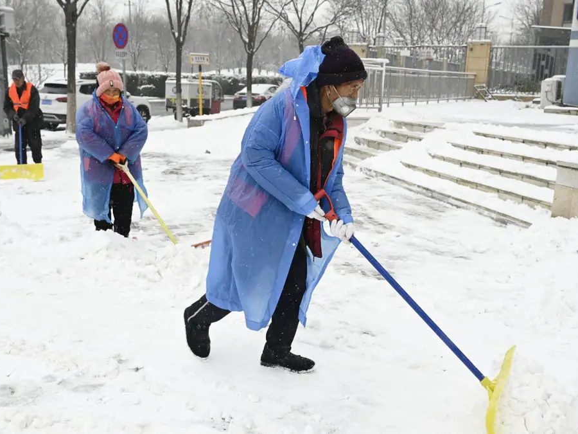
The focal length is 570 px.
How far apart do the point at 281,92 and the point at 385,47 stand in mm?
21743

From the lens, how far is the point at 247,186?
2960 mm

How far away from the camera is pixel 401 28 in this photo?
43244 mm

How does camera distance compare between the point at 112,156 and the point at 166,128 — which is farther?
the point at 166,128

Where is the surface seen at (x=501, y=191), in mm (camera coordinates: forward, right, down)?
(7533, 2745, -332)

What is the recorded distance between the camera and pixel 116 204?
5290mm

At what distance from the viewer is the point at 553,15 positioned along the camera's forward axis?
4639 centimetres

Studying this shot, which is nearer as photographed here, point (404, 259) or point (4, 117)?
point (404, 259)

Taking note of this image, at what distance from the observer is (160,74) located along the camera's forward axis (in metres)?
45.8

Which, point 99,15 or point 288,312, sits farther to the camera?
point 99,15

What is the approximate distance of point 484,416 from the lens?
295 cm

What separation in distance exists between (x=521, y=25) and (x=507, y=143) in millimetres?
56591

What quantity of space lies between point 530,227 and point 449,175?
243 centimetres

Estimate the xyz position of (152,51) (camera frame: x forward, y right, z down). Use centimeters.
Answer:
(7623, -1835, -2228)

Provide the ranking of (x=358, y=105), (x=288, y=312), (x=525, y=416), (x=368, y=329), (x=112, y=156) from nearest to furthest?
(x=525, y=416)
(x=288, y=312)
(x=368, y=329)
(x=112, y=156)
(x=358, y=105)

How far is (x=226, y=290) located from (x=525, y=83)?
65.8 feet

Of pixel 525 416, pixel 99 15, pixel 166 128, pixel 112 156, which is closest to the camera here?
pixel 525 416

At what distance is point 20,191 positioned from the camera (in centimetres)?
819

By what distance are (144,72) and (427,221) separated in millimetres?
42854

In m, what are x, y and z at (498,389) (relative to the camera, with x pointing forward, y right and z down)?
(2.73, 0.98, 0.81)

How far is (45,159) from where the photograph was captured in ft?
37.0

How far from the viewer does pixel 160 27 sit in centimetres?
6260

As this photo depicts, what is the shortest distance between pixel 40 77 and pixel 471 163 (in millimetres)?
30758
